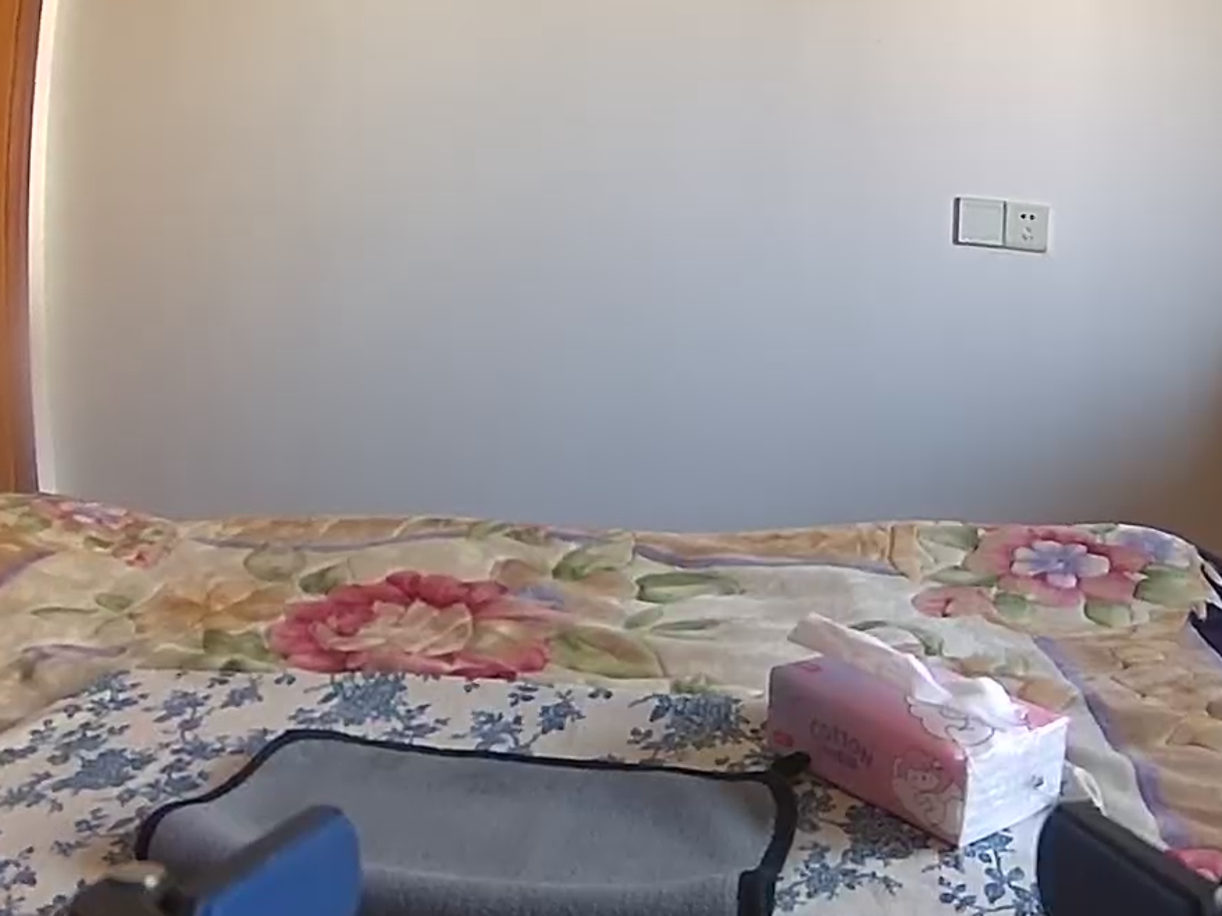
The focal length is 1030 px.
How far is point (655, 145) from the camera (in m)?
1.632
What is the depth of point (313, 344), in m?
1.751
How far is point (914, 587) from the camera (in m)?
0.958
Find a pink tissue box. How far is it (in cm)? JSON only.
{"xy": [925, 761], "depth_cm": 49.3}
